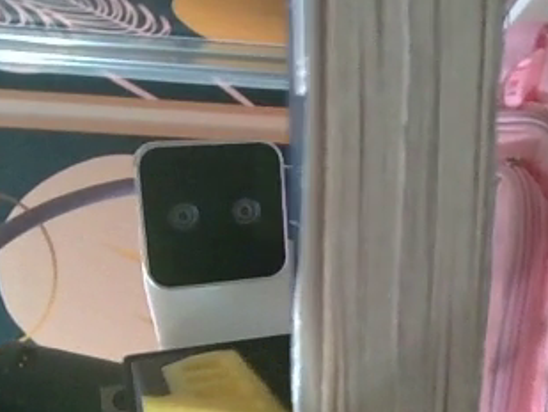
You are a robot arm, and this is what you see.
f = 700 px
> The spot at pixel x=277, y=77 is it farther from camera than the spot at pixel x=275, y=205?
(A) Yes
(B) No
A
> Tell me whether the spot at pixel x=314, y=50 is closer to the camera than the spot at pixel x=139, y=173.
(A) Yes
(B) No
A
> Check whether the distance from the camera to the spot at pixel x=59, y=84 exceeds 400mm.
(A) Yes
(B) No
A
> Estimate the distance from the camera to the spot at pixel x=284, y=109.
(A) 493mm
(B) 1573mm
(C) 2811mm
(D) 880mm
D
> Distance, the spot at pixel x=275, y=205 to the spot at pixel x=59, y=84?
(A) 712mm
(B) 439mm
A
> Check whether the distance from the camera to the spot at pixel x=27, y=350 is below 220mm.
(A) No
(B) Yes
A
